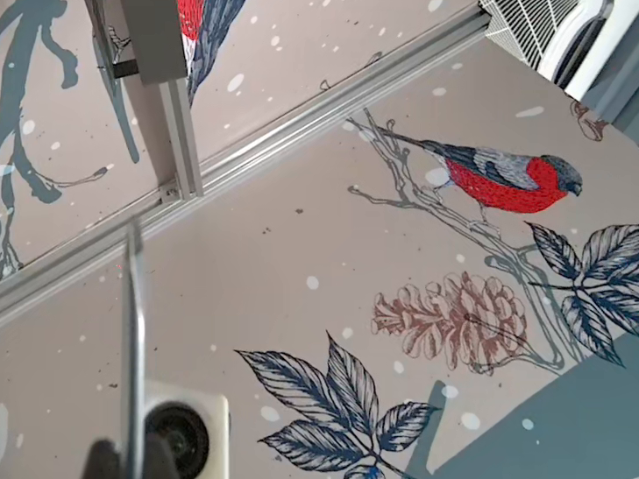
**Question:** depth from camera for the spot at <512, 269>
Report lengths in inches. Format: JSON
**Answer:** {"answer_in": 33.5}

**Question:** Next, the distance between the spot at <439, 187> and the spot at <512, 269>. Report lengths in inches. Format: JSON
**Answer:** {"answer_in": 4.9}

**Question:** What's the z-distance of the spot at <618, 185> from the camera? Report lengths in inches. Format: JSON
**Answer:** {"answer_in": 35.6}

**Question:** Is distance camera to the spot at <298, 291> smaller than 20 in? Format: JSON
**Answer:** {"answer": false}

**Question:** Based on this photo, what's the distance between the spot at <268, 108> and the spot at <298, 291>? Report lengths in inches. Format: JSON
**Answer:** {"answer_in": 9.6}

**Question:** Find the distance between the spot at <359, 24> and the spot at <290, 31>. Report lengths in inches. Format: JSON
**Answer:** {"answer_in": 5.2}

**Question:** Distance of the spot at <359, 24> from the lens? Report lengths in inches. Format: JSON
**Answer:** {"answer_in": 33.6}

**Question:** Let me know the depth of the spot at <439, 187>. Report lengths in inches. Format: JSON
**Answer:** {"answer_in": 35.1}

